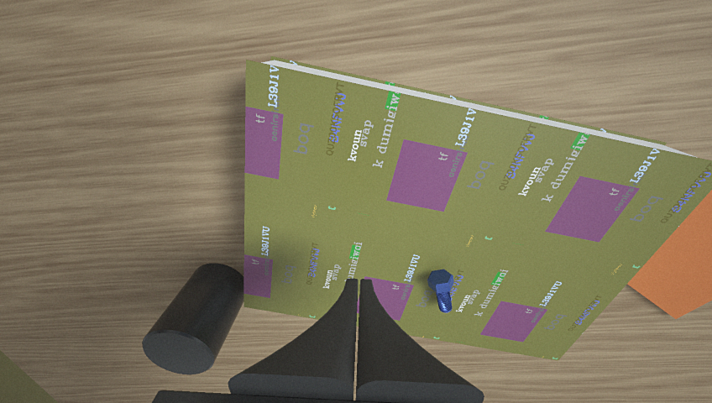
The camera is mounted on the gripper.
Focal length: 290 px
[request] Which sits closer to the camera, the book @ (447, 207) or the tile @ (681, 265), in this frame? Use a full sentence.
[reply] The nearer to the camera, of the book @ (447, 207) and the tile @ (681, 265), is the book.
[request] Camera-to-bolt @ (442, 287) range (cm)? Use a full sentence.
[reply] The bolt @ (442, 287) lies at roughly 16 cm from the camera.
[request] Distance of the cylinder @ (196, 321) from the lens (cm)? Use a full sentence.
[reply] The distance from the camera to the cylinder @ (196, 321) comes out to 18 cm.
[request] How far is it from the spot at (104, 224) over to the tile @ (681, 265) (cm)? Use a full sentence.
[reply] Going straight from the spot at (104, 224) to the tile @ (681, 265) covers 40 cm.
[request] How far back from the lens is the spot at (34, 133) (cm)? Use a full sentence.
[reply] From the lens, the spot at (34, 133) is about 18 cm away.
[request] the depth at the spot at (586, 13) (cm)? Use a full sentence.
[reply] In camera coordinates, the spot at (586, 13) has a depth of 14 cm.
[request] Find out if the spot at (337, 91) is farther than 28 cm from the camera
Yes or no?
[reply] No.
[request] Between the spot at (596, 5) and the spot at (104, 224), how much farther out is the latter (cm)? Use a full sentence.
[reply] Compared with the spot at (596, 5), the spot at (104, 224) is farther from the lens by 7 cm.
